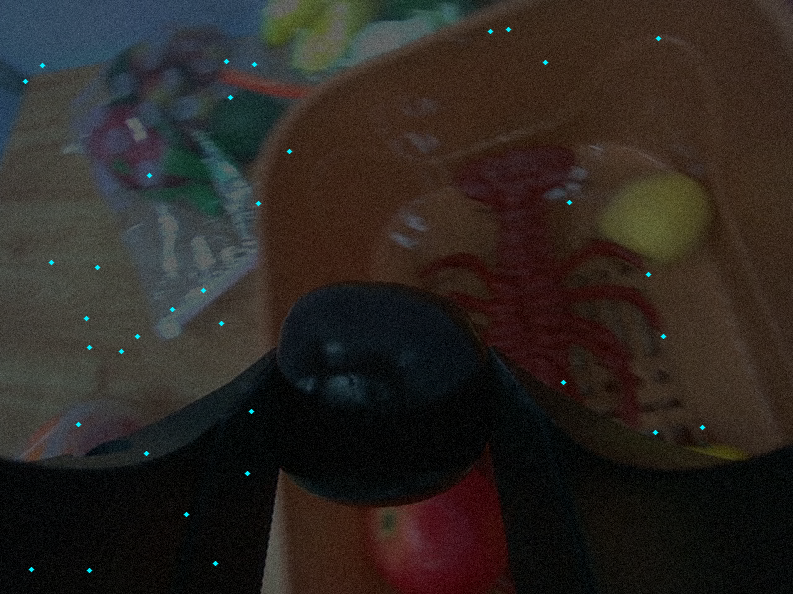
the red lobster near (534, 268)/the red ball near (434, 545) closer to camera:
red ball
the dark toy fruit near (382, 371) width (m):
0.055
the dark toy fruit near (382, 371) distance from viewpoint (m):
0.113
